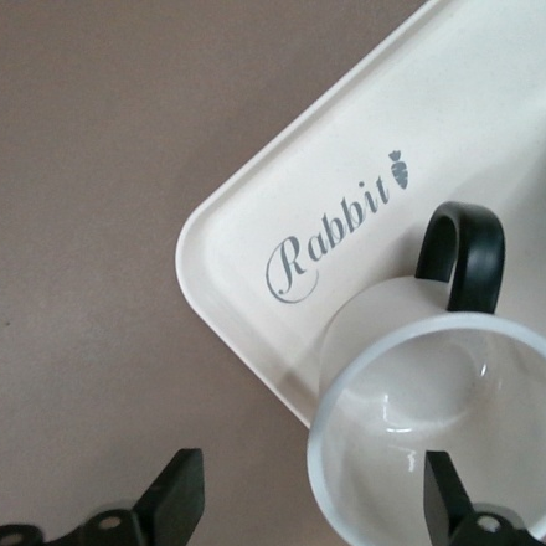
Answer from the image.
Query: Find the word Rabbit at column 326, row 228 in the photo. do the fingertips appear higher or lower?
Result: In the photo, the fingertips appear lower than the word Rabbit at column 326, row 228.
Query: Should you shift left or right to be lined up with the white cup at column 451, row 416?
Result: Confirmed: right.
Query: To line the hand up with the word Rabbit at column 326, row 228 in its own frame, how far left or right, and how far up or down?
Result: You'd move 0.3 cm to the right and 9.1 cm up.
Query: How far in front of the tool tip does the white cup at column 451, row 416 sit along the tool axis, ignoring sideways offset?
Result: That'd be 8.4 cm.
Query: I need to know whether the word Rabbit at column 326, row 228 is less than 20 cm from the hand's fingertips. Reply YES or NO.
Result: YES
